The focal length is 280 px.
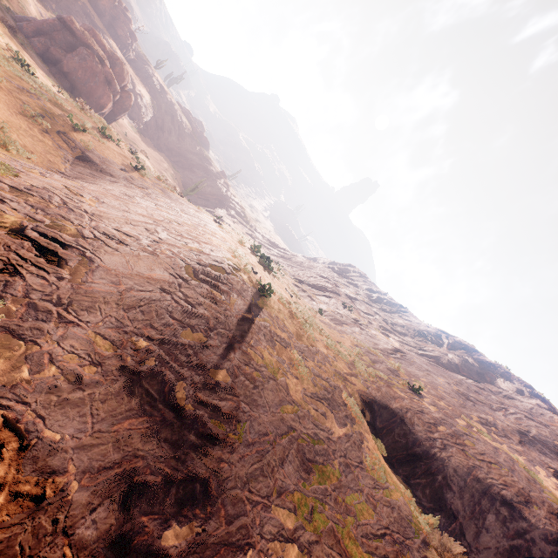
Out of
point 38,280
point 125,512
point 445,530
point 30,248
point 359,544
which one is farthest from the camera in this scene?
point 445,530

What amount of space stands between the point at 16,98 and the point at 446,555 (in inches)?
742

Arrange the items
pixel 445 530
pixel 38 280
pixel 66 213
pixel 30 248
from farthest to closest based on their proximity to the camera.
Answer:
pixel 445 530 > pixel 66 213 > pixel 30 248 > pixel 38 280

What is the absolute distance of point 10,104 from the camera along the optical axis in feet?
32.7

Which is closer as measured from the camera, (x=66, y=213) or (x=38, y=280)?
(x=38, y=280)

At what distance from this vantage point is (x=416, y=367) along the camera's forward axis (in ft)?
64.1

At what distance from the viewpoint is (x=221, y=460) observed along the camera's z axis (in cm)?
482

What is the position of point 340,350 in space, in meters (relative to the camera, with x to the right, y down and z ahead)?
(2.72, 3.15, 12.37)

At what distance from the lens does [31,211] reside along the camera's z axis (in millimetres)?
5520

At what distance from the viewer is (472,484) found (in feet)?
29.3

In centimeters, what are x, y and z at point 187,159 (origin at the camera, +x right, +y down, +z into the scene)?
(-1820, -2394, 5572)

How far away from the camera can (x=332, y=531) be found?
5277 millimetres

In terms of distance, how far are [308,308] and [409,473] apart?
8413 mm

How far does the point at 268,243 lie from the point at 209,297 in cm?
4741

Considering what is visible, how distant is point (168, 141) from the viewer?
53.8m

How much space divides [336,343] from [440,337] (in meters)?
28.6

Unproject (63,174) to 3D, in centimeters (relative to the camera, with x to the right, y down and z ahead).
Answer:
(-728, -351, 941)

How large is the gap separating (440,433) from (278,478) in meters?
8.21

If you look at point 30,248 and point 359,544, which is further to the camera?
point 359,544

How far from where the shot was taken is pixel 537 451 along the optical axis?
15.6 metres

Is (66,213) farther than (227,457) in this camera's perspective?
Yes

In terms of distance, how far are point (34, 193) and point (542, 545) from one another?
52.7ft

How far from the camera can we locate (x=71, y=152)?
11195mm
